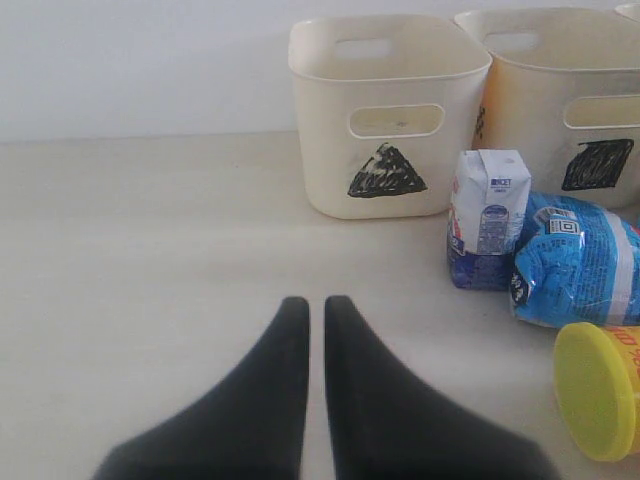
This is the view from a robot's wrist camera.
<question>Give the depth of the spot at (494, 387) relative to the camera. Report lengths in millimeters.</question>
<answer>Depth: 318 millimeters.</answer>
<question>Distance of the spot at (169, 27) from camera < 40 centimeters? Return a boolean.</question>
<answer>False</answer>
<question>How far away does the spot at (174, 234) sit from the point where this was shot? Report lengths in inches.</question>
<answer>Roughly 19.0 inches from the viewpoint.</answer>
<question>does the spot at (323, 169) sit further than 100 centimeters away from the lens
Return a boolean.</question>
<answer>False</answer>
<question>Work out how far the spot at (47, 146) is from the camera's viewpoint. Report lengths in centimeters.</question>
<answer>Approximately 67.9 centimeters.</answer>
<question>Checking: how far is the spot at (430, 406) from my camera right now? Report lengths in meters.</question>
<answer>The depth is 0.069 meters.</answer>
